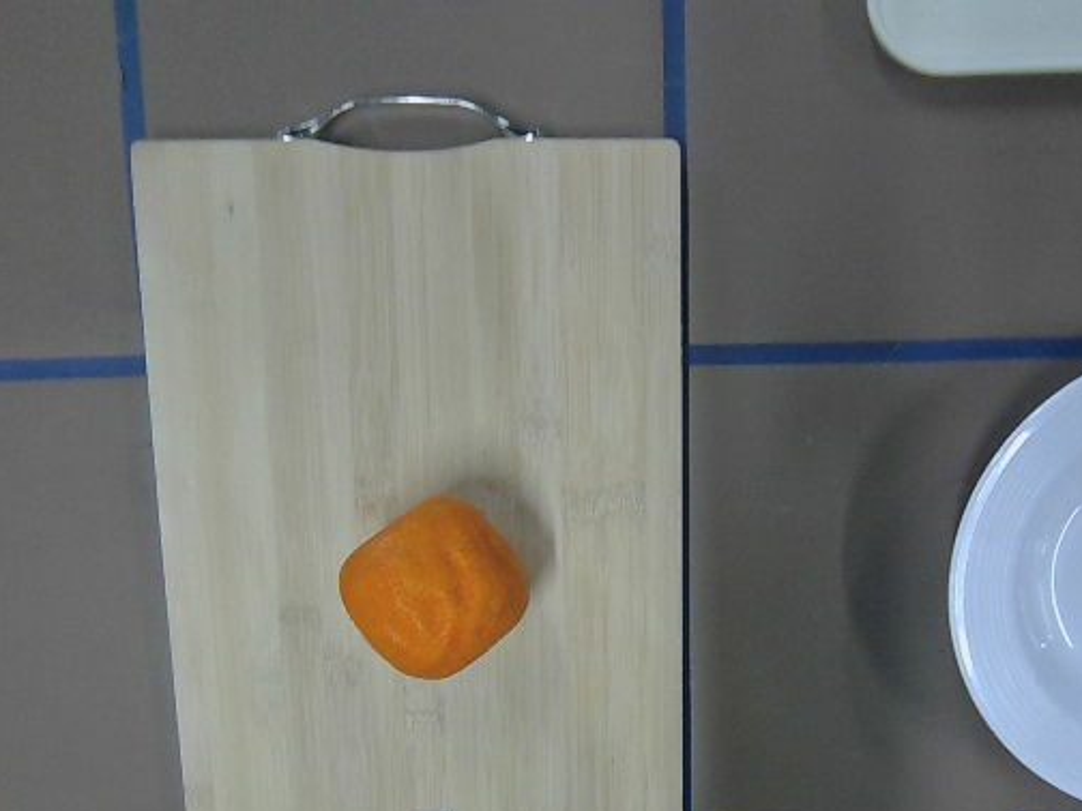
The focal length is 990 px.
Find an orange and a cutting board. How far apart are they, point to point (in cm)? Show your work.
Orange: at (434, 588), depth ≈ 38.0 cm
Cutting board: at (385, 331), depth ≈ 41.1 cm
Offset across the image ≈ 10.8 cm
Depth offset = 41.1 - 38.0 = 3.1 cm
Straight-line distance = √(offset across the image² + depth offset²) = √(10.8² + 3.1²) = 11.2 cm
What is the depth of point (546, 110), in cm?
39.5
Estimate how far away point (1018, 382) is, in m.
0.426
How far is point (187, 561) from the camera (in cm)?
43.6
